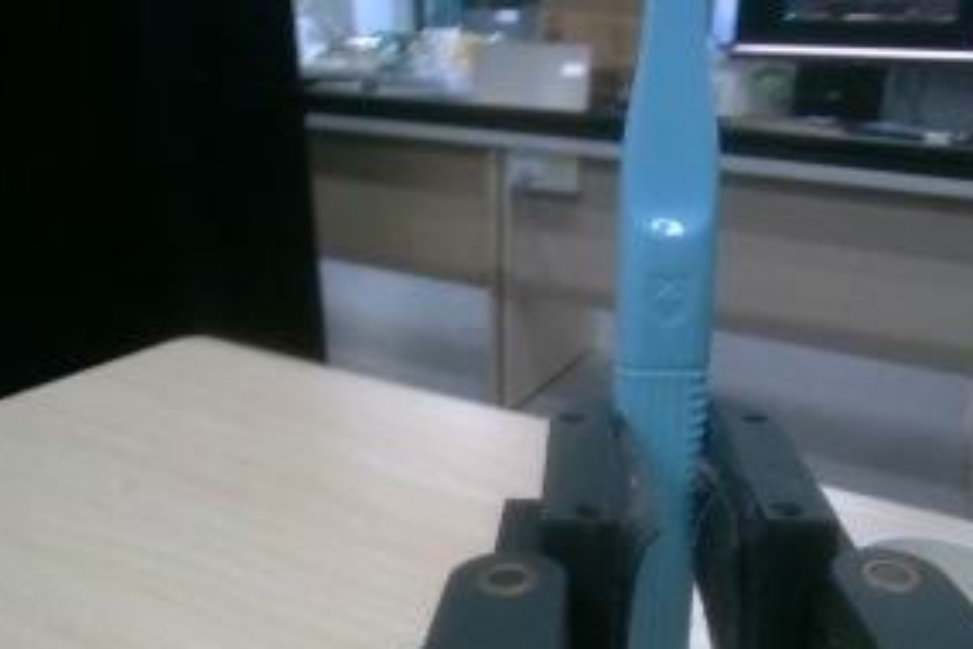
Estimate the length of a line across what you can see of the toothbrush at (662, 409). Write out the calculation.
Actual size ~ 1.1 cm
Opposite edges: (620, 408), (705, 411)
Size in pixels = sqrt((705 - 620)**2 + (411 - 408)**2) = 85 px
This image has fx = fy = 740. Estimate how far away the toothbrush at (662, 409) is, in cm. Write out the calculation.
Depth = focal length * actual size / size in pixels = 740 * 1.1 / 85 = 9.6 cm
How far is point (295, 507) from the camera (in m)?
0.44
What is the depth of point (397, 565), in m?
0.39
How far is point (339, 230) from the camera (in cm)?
176.5
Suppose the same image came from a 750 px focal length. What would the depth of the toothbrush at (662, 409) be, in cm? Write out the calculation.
Depth = focal length * actual size / size in pixels = 750 * 1.1 / 85 = 9.7 cm
